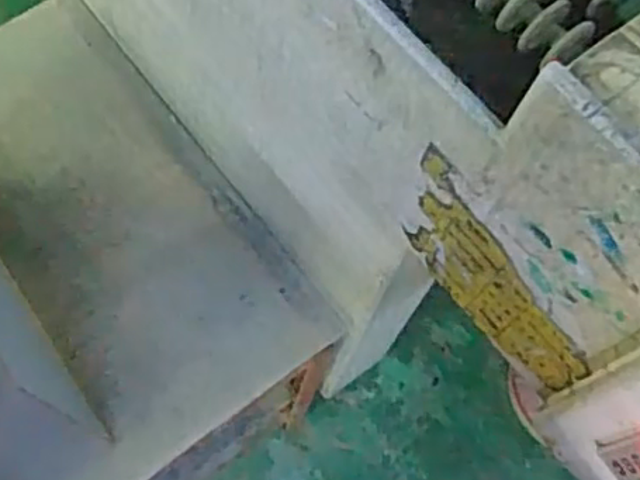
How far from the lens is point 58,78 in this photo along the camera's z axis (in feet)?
3.334

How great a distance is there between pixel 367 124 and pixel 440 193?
75mm

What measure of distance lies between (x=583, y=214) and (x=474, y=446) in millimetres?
1015

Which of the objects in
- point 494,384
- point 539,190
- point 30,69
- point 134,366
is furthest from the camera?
point 494,384

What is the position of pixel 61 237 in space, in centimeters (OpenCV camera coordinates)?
(-30.8, -0.4, 92.1)

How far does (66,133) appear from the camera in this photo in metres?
0.980

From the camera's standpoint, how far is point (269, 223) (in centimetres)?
93.8

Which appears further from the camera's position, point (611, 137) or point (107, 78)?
point (107, 78)

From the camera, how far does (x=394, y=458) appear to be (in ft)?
4.505

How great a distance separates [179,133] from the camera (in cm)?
99.2

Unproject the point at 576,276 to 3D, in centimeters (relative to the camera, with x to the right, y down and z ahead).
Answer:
(14.8, 2.1, 48.1)

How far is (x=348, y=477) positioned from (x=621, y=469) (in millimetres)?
890

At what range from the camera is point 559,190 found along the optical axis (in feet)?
1.472

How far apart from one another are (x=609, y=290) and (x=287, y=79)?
1.011 feet

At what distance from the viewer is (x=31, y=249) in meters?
0.911

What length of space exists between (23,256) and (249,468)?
2.046ft

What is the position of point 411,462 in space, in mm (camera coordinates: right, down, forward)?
(151, 378, 1372)

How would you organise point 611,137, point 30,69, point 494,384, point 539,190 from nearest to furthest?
point 611,137 < point 539,190 < point 30,69 < point 494,384

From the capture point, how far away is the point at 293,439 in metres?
1.381

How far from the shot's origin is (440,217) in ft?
1.876

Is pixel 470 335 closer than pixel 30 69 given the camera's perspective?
No

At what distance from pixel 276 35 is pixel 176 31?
9.69 inches

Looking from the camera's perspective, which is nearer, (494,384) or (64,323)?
(64,323)
